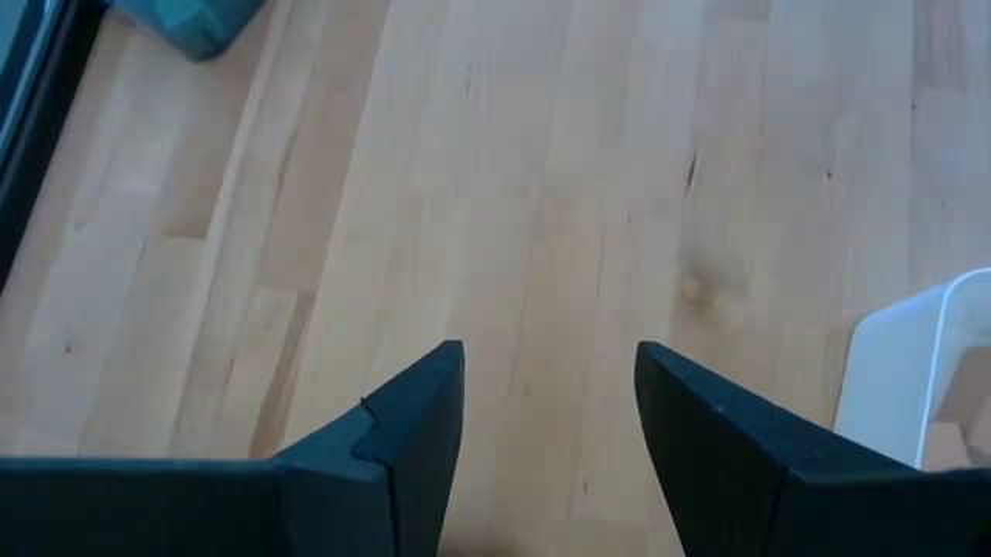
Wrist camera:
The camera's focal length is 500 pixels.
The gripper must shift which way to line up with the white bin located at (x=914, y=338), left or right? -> Right!
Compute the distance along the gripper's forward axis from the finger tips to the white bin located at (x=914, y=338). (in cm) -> That'd be 13.2 cm.
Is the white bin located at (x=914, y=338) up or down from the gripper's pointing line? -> You'd move down.
